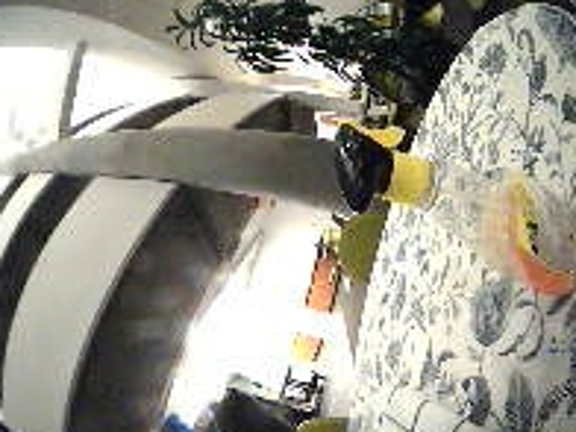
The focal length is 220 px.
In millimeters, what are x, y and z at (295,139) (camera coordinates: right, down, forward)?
(69, -644, 1870)

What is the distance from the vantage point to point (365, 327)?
65.5 centimetres

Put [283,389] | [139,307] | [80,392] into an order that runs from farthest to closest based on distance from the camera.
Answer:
[283,389]
[139,307]
[80,392]

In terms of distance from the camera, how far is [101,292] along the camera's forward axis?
136.8cm

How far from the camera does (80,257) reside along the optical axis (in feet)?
5.050

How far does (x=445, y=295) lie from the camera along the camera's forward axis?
313mm

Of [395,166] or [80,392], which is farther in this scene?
[80,392]

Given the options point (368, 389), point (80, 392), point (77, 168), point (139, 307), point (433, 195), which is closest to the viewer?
point (433, 195)

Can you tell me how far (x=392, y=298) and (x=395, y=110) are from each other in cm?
273.7

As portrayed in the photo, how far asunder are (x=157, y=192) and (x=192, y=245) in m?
0.814

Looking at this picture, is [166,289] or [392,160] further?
[166,289]

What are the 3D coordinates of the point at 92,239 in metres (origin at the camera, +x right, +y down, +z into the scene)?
(-1.878, 0.151, 1.668)

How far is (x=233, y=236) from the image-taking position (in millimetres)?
3475

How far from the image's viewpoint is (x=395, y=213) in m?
0.717

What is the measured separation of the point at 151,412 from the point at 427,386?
3550 millimetres

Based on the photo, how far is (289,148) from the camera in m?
1.844

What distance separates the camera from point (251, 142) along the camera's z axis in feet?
6.251

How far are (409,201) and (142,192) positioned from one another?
98.31 inches

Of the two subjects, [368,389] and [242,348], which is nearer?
[368,389]

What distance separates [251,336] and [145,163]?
12.848ft

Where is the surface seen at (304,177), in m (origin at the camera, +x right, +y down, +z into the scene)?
(0.134, -0.313, 1.838)

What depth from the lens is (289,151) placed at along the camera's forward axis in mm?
1839

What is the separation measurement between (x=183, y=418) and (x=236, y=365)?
5.056ft
